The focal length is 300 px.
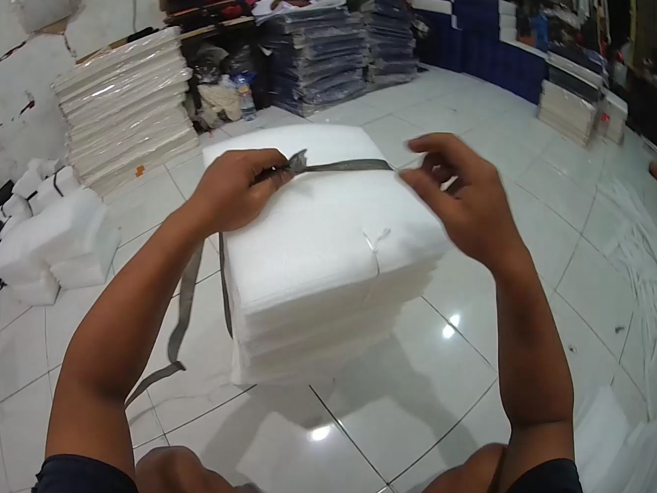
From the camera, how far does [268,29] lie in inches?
62.71

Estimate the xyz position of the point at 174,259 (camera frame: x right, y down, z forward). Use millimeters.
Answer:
(-150, 13, 269)

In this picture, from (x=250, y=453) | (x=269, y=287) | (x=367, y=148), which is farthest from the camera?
(x=250, y=453)

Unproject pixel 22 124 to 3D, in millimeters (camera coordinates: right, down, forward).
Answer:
(-2152, -926, 1192)

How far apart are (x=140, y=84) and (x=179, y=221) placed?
1.34 m

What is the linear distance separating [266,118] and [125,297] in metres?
1.67

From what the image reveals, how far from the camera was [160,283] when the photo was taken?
263 mm

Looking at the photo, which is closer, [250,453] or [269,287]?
[269,287]

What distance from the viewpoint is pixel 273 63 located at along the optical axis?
1.63m

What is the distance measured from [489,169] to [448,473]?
35.9cm

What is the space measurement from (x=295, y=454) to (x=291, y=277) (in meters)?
0.53

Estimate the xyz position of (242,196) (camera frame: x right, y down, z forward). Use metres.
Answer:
(-0.086, -0.051, 0.294)

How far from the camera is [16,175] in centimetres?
128.0

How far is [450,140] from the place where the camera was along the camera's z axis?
0.24 meters

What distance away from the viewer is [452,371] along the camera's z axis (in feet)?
2.35

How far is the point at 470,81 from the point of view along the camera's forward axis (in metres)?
2.15

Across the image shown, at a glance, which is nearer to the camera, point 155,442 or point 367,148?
point 367,148

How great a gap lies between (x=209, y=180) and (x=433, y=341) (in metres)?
0.71

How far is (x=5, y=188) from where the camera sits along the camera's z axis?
114.3 centimetres

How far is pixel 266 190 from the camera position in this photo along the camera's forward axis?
31.5 cm

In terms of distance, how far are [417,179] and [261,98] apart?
1826 mm

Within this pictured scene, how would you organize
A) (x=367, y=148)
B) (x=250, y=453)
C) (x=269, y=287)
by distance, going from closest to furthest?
(x=269, y=287), (x=367, y=148), (x=250, y=453)
